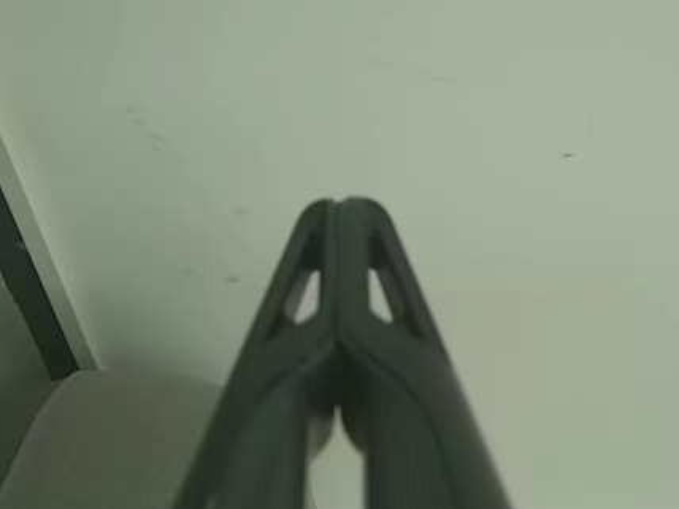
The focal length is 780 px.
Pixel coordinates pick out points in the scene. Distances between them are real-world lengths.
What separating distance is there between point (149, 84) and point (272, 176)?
0.450 feet

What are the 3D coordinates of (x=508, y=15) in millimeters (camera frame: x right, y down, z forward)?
(137, -192, 608)

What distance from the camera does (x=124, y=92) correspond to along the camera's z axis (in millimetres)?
665

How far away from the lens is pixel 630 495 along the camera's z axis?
3.188ft

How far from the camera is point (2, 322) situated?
0.834 m

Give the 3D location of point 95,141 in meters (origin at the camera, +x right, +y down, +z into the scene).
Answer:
(-0.221, -0.103, 0.697)

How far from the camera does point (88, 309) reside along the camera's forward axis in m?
0.826

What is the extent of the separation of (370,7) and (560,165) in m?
0.226

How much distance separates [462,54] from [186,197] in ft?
0.948

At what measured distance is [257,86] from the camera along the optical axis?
65.6 cm

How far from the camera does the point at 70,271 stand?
0.793 m

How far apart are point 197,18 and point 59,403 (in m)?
0.396

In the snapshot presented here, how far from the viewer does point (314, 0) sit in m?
0.607

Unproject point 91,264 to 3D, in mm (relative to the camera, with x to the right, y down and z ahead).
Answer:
(-251, 10, 786)

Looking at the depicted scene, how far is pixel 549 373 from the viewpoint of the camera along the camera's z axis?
851 millimetres

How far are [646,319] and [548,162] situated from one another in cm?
22.1

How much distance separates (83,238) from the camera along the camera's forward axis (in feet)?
2.513
